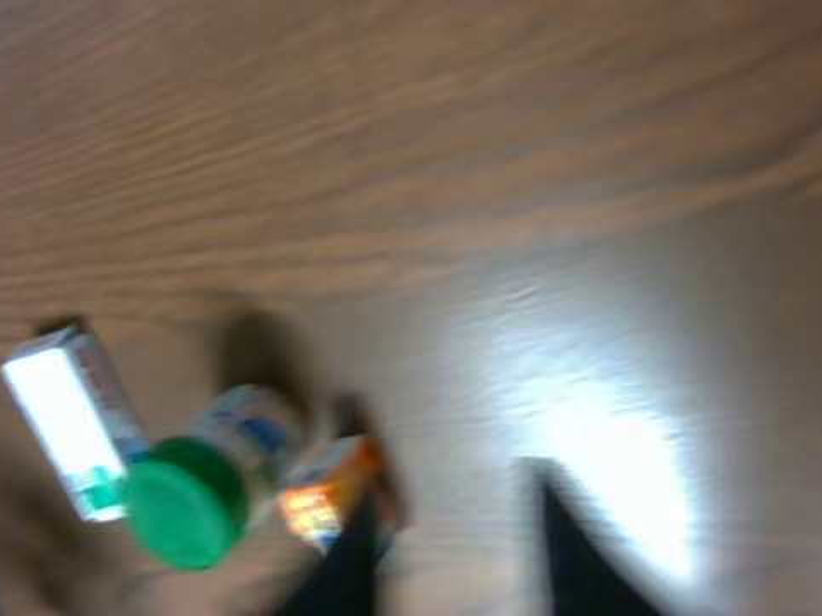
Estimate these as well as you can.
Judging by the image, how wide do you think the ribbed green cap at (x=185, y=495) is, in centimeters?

5.9 centimeters or so.

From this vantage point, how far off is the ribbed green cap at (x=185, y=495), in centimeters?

It's roughly 26.4 centimeters from the lens.

